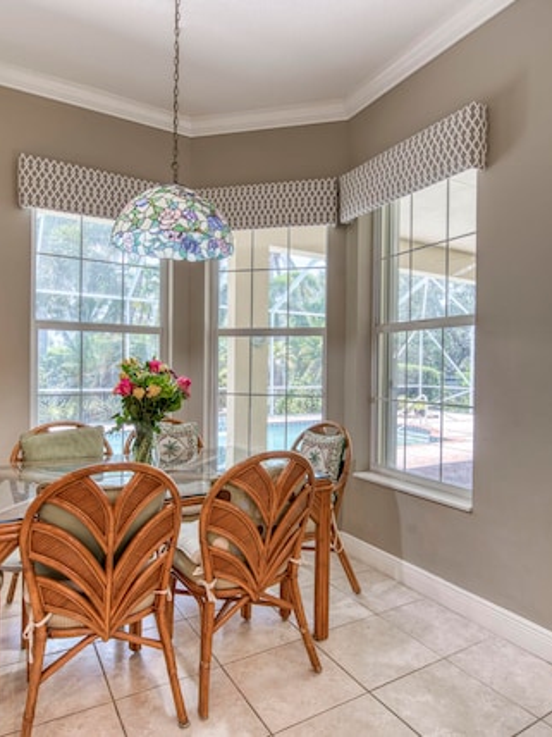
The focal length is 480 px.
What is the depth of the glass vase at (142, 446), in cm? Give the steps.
Endpoints: (145, 423), (141, 463)
True span ≈ 18.6 cm
Apparent span = √((145 − 141)² + (463 − 423)²) = 40 px
Distance from the camera = focal length × true span ÷ apparent span = 480 × 18.6 ÷ 40 = 223.2 cm
